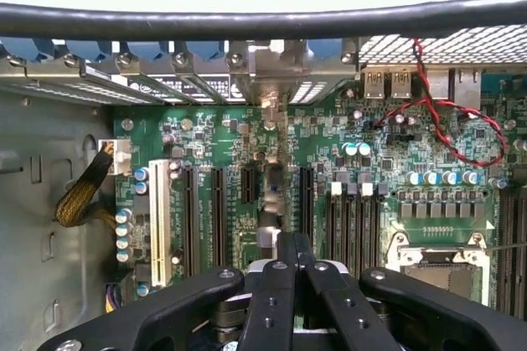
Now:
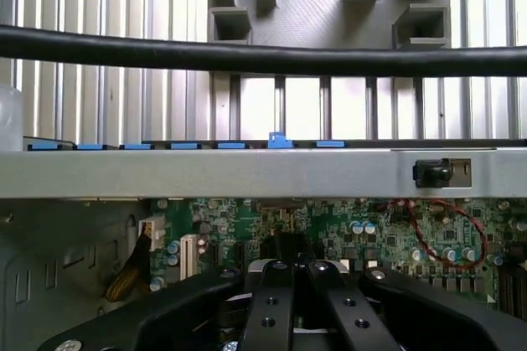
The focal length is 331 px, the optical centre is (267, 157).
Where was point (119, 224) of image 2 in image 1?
[73, 141]
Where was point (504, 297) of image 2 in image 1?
[504, 223]
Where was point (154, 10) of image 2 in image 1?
out of view
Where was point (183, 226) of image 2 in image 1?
[152, 150]
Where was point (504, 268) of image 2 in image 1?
[507, 192]
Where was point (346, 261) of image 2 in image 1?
[338, 184]
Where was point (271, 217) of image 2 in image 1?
[254, 139]
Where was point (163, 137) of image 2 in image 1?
hidden
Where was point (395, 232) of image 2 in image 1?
[391, 155]
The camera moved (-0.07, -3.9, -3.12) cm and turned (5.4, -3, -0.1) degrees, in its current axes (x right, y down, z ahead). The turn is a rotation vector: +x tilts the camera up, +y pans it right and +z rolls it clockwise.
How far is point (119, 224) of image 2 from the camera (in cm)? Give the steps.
In image 1: (73, 141)
Lens distortion: small
Without the rotation = (73, 141) rotated by (-5.4, 3, 0.1) degrees = (96, 172)
Parallax in y = 172 - 224 = -52 px
Pixels from centre = 172 - 157 = 15 px
Depth = (focal length * move down - pixels from centre * move ahead) / parallax = (331 * (-3.9) - 15 * (-3.12)) / (-52) = (-1290.9 - (-46.8)) / (-52) = -1244.1 / (-52) = 23.9 cm
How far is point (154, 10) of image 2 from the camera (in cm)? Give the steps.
In image 1: out of view, so can't triangulate
Depth: about 29.1 cm
